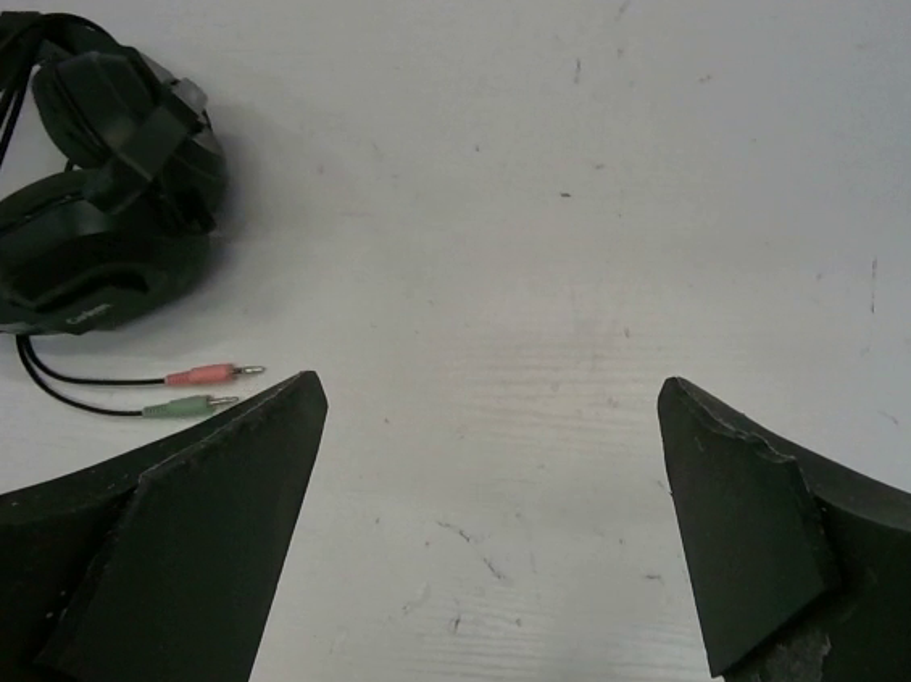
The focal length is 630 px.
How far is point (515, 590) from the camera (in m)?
0.260
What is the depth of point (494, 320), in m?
0.292
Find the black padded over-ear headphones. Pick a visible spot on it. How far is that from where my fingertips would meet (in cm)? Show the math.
Where the fingertips would meet: at (489, 392), depth ≈ 14.9 cm
Black padded over-ear headphones: at (105, 239), depth ≈ 25.6 cm
Forward = object depth − fingertip depth = 25.6 − 14.9 = 10.7 cm
Right of the fingertips ≈ -16.2 cm
Down from the fingertips ≈ -5.1 cm
Total distance = √(forward² + right² + down²) = √(10.7² + (-16.2)² + (-5.1)²) = 20.1 cm
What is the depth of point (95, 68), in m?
0.271
